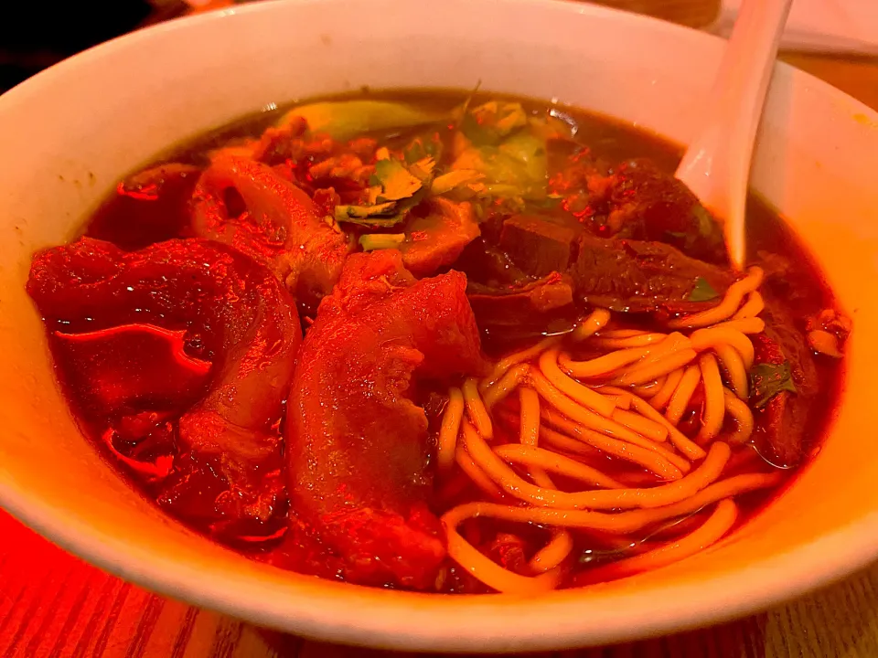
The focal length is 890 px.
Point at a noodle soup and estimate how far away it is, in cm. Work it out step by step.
Location: (444, 347)
Edge pixels: (40, 309), (834, 379)
Apparent size = sqrt((834 - 40)^2 + (379 - 309)^2) = 797 px
True size ≈ 17.2 cm
Depth = focal length * true size / apparent size = 890 * 17.2 / 797 = 19.2 cm
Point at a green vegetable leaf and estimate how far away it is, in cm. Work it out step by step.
Location: (362, 116)
Edge pixels: (282, 118), (450, 116)
Apparent size = sqrt((450 - 282)^2 + (118 - 116)^2) = 168 px
True size ≈ 5.1 cm
Depth = focal length * true size / apparent size = 890 * 5.1 / 168 = 27.0 cm
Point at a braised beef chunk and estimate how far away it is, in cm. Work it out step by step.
Location: (377, 417)
Edge pixels: (360, 581), (390, 252)
Apparent size = sqrt((390 - 360)^2 + (581 - 252)^2) = 330 px
True size ≈ 6.3 cm
Depth = focal length * true size / apparent size = 890 * 6.3 / 330 = 17.0 cm
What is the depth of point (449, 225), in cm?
21.2
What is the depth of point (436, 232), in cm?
21.0
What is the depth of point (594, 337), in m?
0.21
